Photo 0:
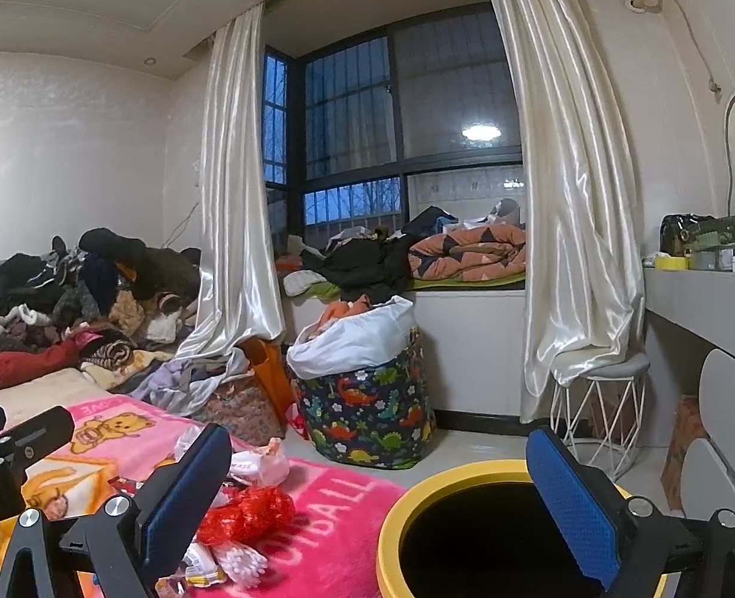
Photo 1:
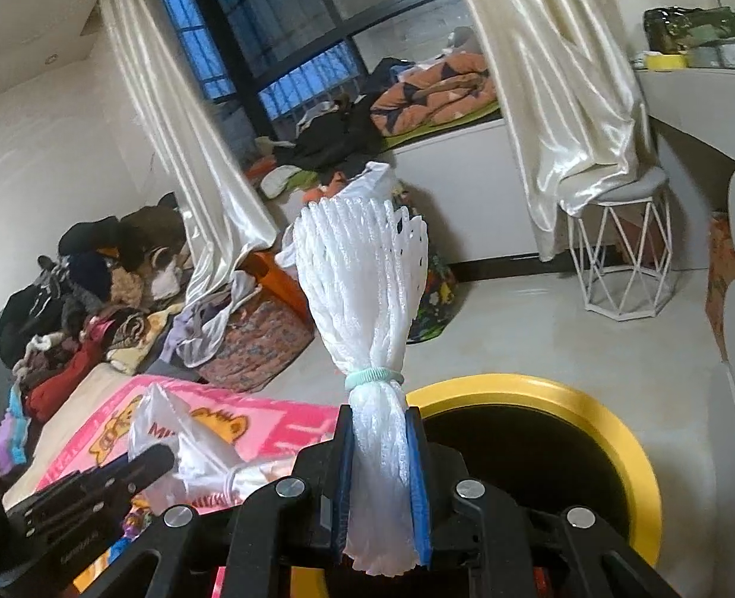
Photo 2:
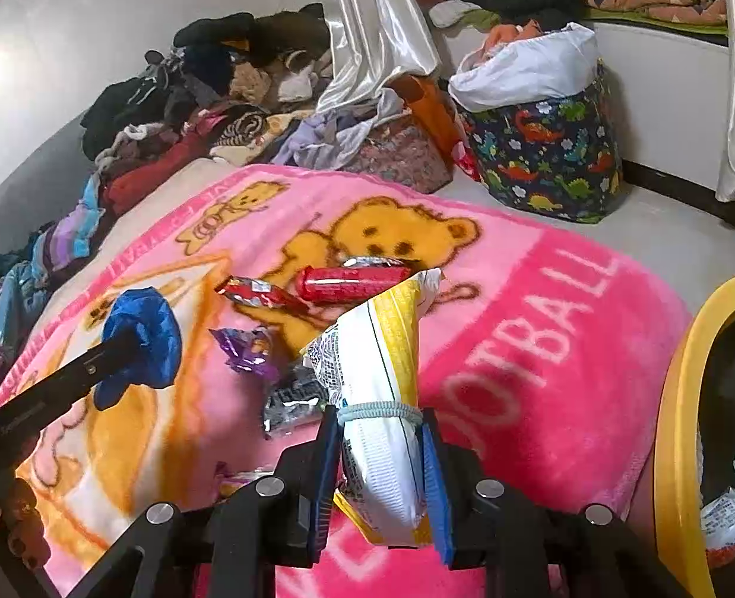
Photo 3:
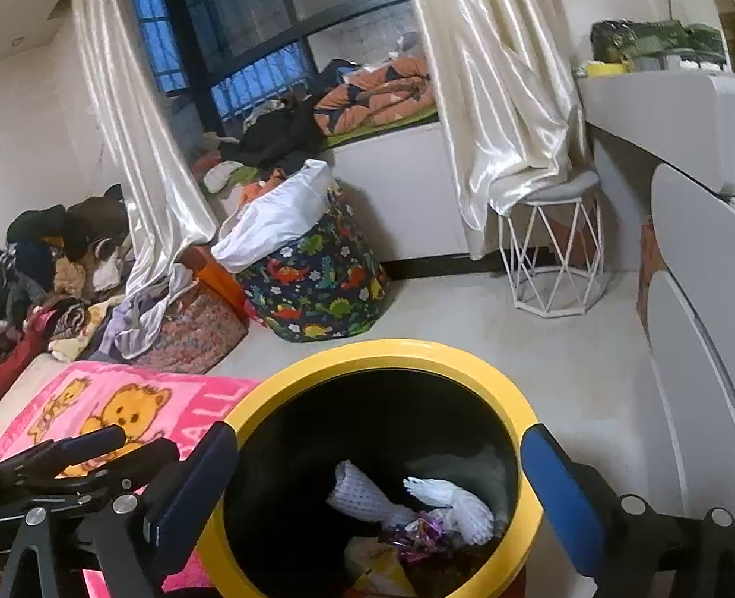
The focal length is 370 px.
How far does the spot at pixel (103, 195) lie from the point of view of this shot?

172.8 centimetres from the camera.

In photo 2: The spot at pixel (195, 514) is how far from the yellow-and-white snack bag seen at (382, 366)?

Best guess: 7.2 centimetres.

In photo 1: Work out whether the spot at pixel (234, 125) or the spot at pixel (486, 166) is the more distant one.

My answer is the spot at pixel (234, 125).

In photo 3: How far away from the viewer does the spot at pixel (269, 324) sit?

That's 142.7 centimetres.

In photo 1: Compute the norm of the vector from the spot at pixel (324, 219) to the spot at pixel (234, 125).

Roughly 268.5 centimetres.

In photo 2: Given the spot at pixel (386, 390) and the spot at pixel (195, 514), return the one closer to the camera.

The spot at pixel (195, 514), I think.

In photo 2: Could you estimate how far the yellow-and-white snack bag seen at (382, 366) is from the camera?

The depth is 11.6 centimetres.

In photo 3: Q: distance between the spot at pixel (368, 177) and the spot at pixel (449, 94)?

Just about 50.8 centimetres.

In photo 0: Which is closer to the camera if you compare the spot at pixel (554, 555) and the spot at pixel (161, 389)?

The spot at pixel (554, 555) is nearer.

